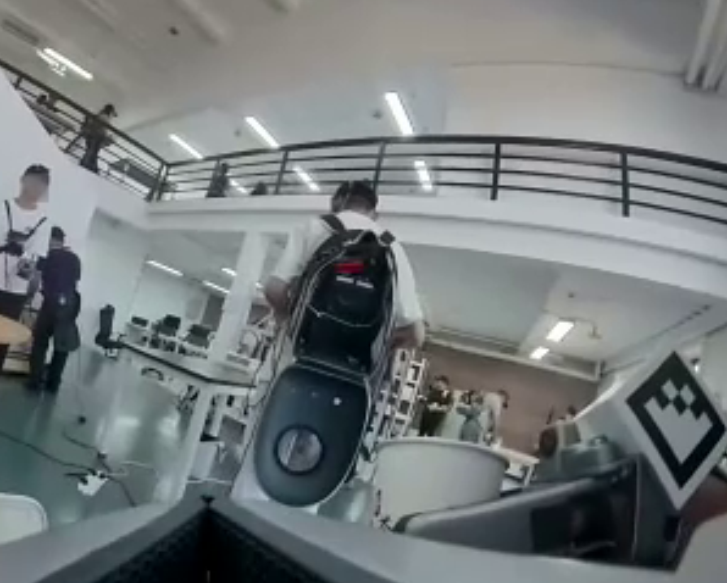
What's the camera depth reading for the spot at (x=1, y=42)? 3.92 m
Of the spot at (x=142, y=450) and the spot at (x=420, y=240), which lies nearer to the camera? the spot at (x=142, y=450)
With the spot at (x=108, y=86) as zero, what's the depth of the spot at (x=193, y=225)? -1.40 m
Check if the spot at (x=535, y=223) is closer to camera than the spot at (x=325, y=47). yep
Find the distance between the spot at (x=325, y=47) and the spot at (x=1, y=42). 5.95 m
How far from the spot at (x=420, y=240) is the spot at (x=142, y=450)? 3.12 m
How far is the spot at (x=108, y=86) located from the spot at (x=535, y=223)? 7.96 m
